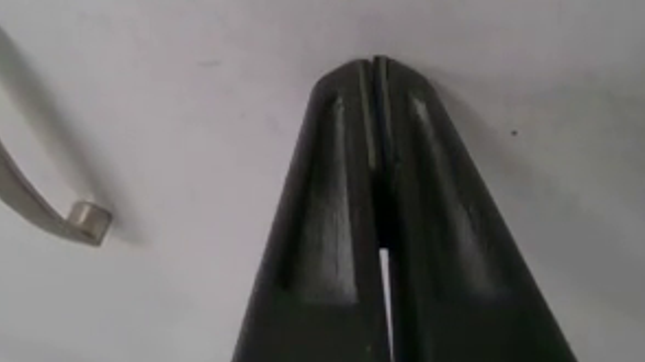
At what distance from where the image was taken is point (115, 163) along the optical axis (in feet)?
0.70

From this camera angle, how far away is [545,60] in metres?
0.13

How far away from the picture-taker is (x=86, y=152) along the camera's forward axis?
0.694ft

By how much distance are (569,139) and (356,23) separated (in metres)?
0.05

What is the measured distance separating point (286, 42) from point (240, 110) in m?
0.03

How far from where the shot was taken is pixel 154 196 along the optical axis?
22.4 cm

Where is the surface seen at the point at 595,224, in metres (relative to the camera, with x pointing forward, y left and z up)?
(0.163, -0.061, -0.010)

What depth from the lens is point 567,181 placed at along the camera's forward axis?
0.504 ft

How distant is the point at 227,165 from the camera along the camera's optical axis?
19.4cm

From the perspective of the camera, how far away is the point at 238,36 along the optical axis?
14.7cm

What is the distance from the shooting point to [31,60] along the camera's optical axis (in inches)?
6.99

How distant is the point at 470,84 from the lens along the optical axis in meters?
0.14

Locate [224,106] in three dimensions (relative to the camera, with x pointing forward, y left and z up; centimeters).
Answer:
(17.0, 2.3, 1.8)

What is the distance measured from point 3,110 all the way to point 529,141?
14.6 cm

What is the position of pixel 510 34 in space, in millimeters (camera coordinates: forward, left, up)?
(124, -33, 26)
